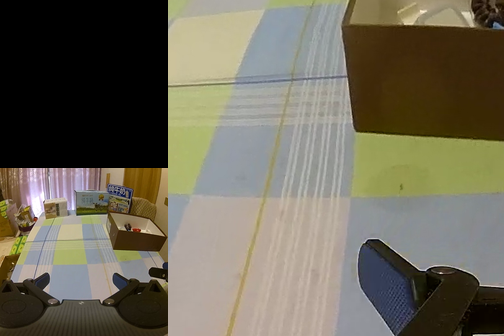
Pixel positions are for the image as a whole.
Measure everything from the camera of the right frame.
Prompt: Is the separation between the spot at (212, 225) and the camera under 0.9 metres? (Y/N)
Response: Y.

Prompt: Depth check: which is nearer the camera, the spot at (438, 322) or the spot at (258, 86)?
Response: spot at (438, 322)

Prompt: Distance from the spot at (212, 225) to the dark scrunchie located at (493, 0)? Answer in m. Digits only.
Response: 0.451

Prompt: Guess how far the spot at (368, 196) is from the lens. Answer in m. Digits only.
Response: 0.399

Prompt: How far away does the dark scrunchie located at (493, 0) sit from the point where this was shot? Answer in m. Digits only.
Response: 0.563

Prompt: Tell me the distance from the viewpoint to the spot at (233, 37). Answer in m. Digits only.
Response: 0.607

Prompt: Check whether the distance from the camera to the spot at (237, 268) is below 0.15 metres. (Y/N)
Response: N.

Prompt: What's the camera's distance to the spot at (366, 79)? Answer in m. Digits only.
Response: 0.407

